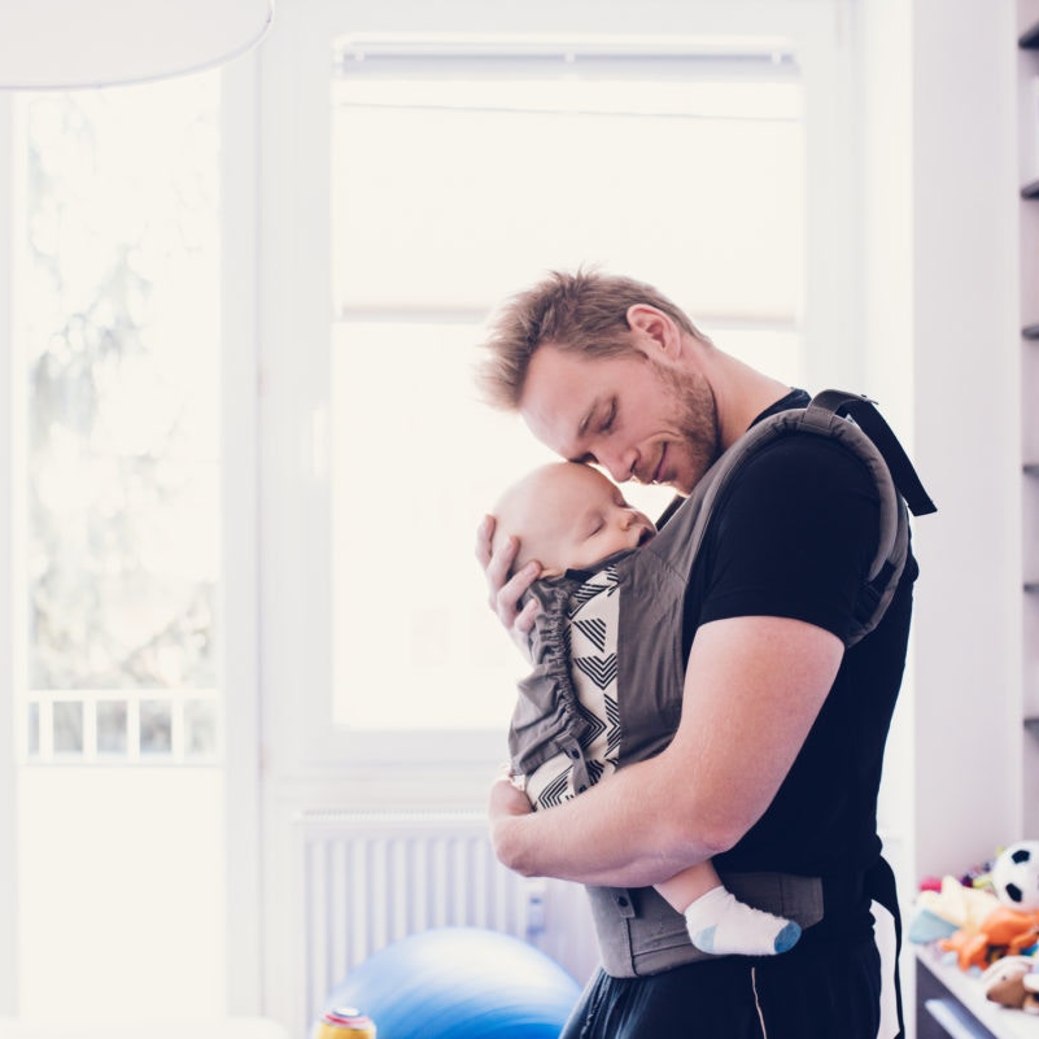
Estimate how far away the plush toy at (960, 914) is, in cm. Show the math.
Edge pixels: (908, 931), (1000, 902)
Real size ≈ 18.9 cm
Size in the image = √((1000 - 908)² + (931 - 902)²) = 96 px
Focal length ≈ 1180 px
Distance from the camera = focal length · real size / size in the image = 1180 · 18.9 / 96 = 232.3 cm
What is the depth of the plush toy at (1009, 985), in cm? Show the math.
Edge pixels: (1009, 955), (1009, 1008)
Real size ≈ 8.9 cm
Size in the image = 1008 - 955 = 53 px
Distance from the camera = focal length · real size / size in the image = 1180 · 8.9 / 53 = 198.2 cm
